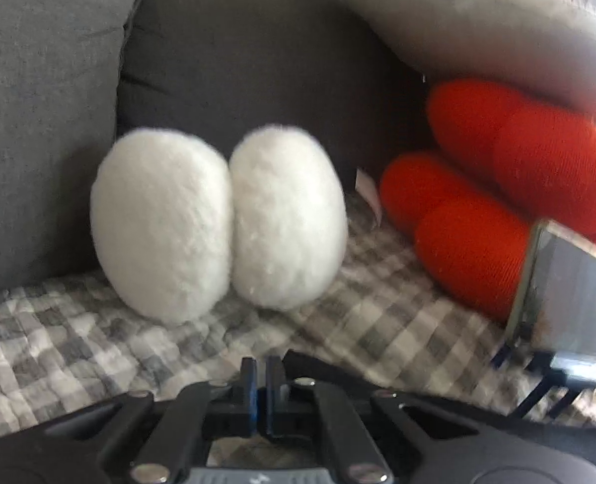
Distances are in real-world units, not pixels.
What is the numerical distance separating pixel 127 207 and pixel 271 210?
0.076 meters

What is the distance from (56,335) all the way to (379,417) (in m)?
0.184

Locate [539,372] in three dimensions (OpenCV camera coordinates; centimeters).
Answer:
(17.4, 8.5, 21.0)

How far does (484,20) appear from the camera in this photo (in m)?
0.270

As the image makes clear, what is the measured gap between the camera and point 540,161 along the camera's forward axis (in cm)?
26.9

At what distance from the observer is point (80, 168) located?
20.1 centimetres

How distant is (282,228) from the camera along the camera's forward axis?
0.189 meters

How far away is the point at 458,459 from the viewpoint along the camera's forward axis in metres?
0.062

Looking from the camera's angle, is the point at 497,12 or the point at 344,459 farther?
the point at 497,12

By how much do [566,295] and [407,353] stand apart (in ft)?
0.394

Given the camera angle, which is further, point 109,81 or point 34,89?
point 109,81

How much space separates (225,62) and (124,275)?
0.678 ft

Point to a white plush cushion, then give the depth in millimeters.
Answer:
(214, 222), 179 millimeters

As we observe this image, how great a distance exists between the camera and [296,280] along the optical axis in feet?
0.669

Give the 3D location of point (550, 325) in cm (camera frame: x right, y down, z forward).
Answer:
(16.8, 4.9, 19.9)

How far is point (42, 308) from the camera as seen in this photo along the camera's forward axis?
0.617 feet

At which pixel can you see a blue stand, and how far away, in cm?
[542, 389], 20.7 cm

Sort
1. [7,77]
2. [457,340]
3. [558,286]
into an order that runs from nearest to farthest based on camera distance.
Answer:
[7,77], [558,286], [457,340]

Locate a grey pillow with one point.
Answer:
[487, 29]

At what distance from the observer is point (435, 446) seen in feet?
0.216
